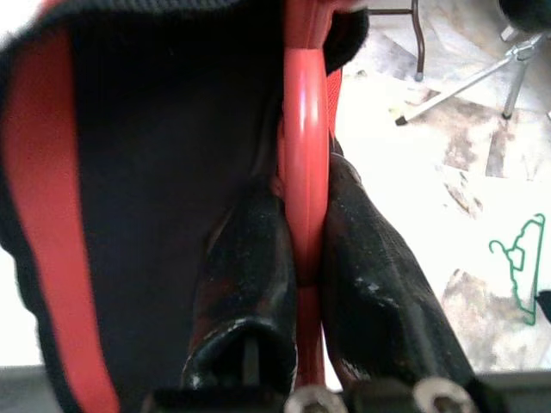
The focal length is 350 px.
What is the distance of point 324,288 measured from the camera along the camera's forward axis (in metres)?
0.065

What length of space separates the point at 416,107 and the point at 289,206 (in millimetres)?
1289

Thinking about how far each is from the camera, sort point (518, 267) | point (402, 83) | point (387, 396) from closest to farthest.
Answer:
point (387, 396)
point (518, 267)
point (402, 83)

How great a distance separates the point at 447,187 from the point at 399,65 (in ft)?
1.624

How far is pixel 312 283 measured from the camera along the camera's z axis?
0.226ft

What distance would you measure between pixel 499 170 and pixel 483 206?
0.171m

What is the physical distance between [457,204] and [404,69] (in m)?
0.539

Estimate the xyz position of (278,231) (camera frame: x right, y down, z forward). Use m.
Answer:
(0.001, 0.005, 0.063)

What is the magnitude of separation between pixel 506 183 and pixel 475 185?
124 millimetres

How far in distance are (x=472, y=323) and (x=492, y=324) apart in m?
0.063

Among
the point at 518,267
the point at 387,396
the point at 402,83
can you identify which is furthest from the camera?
the point at 402,83

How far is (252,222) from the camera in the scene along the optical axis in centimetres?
6.5

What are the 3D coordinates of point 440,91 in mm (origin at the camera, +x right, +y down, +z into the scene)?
(603, -400, 1262)

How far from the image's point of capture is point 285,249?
6.1 centimetres

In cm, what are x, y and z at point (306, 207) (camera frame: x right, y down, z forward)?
(0.6, 0.1, 6.6)

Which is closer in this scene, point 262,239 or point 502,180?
point 262,239

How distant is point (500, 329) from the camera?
0.958 metres

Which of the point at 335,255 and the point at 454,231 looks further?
the point at 454,231

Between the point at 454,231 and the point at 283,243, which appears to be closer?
the point at 283,243

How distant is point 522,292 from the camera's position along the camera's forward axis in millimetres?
1012

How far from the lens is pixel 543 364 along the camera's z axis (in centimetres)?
94.0

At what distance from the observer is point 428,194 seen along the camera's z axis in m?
1.081

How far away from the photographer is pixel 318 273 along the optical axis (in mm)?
69
